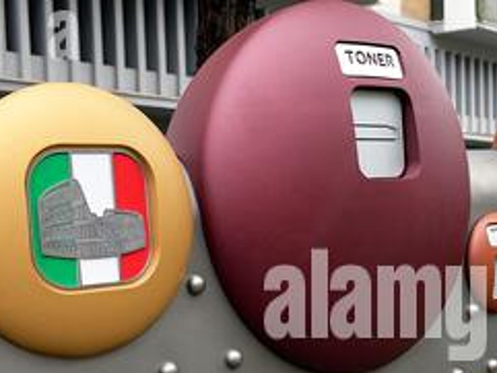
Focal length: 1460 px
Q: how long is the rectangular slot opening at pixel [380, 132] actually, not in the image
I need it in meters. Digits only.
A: 0.17
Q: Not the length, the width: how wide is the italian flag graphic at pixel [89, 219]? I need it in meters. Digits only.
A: 0.22
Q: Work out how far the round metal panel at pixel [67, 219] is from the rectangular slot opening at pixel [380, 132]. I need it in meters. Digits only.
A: 0.69
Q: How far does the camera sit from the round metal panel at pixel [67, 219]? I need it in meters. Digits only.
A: 2.40
